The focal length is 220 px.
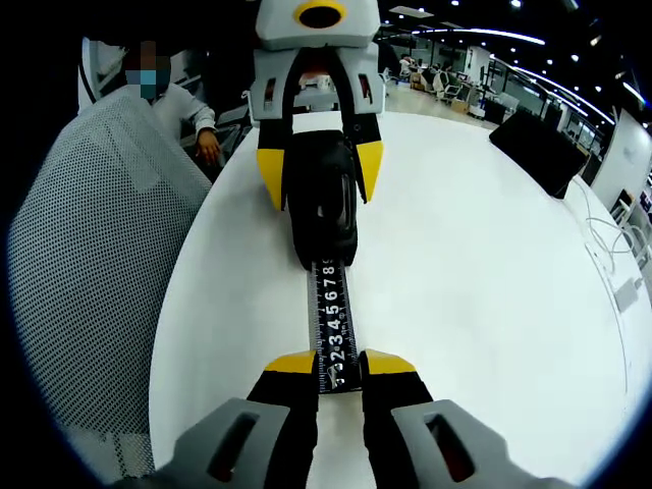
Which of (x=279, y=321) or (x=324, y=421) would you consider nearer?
(x=324, y=421)

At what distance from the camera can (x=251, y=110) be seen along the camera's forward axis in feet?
0.417

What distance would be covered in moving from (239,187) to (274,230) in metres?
0.097

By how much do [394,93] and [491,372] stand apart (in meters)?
4.945

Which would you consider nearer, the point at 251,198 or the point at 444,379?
the point at 444,379

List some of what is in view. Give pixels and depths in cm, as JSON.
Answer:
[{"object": "blade", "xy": [328, 307], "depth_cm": 13.3}]

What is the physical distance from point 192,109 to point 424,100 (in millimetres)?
4414

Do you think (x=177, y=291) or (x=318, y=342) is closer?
(x=318, y=342)

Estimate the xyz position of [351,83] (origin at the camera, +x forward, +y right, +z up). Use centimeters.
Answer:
(12.1, 1.3, 12.0)

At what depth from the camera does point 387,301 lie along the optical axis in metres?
0.149

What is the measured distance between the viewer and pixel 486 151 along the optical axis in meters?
0.329

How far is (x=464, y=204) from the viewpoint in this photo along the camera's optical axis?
21.7cm

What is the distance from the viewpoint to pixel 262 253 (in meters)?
0.177

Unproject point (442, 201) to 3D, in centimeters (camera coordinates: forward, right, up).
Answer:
(21.8, 12.2, 5.5)

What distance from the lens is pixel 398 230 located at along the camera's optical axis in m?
0.191

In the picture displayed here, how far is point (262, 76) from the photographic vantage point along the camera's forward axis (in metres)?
0.114

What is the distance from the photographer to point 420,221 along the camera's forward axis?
0.198m

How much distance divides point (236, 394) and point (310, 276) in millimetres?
101
